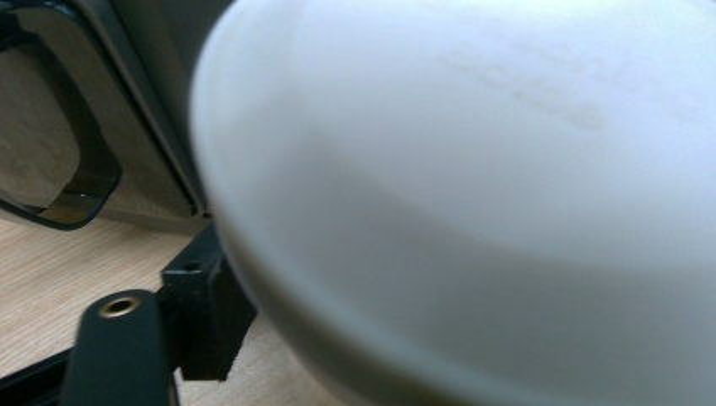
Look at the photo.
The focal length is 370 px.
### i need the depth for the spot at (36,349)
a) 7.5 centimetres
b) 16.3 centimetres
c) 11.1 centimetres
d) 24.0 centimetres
c

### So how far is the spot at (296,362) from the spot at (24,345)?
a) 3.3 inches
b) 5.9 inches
a

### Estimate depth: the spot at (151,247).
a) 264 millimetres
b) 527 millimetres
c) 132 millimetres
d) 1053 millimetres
c

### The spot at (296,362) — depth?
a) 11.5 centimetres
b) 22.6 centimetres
a

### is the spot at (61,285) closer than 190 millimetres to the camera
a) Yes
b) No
a

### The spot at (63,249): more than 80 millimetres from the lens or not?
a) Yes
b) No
a

